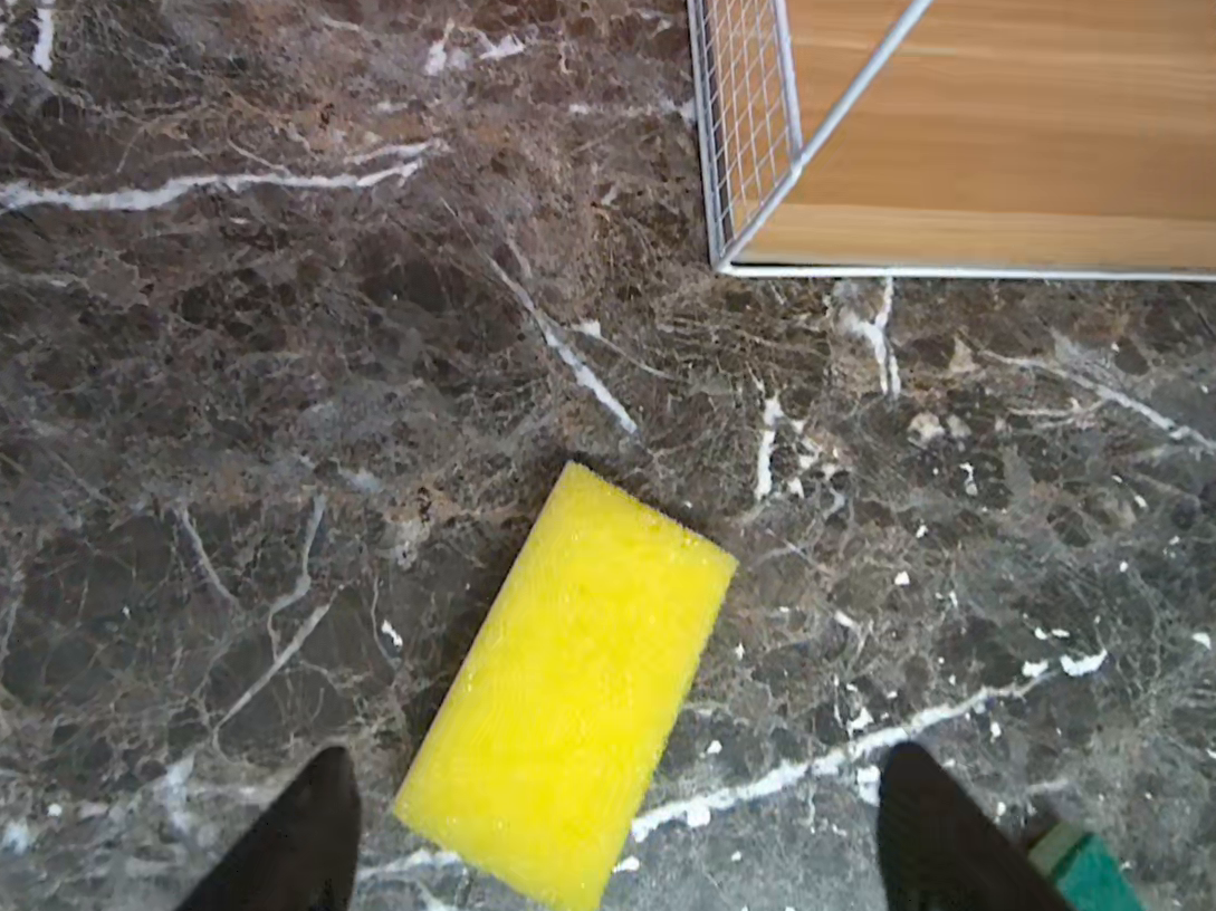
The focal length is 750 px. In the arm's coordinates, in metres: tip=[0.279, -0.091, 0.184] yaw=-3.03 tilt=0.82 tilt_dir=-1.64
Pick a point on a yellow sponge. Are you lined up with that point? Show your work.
Yellow sponge: at (534, 766)
Where the gripper would land, going straight down: (511, 699)
Error right in the picture ≈ 0.008 m
Error up in the picture ≈ -0.018 m
Picture right, in the arm's axes = (cos(yaw), sin(yaw)) = (cos(-3.03), sin(-3.03)) = (-0.994, -0.111)
Picture up, in the arm's axes = (-sin(yaw), cos(yaw)) = (0.111, -0.994)
Move = error right · picture right + error up · picture up = 0.008 · (-0.994, -0.111) + (-0.018) · (0.111, -0.994) = (-0.010, 0.017) m
Goal = tip + move = (0.279, -0.091) + (-0.010, 0.017) = (0.269, -0.074) m
Distance to move = √((-0.010)² + 0.017²) = 0.01972 m
Lined up (within 0.02 m)? 0.01972 < 0.02, so yes
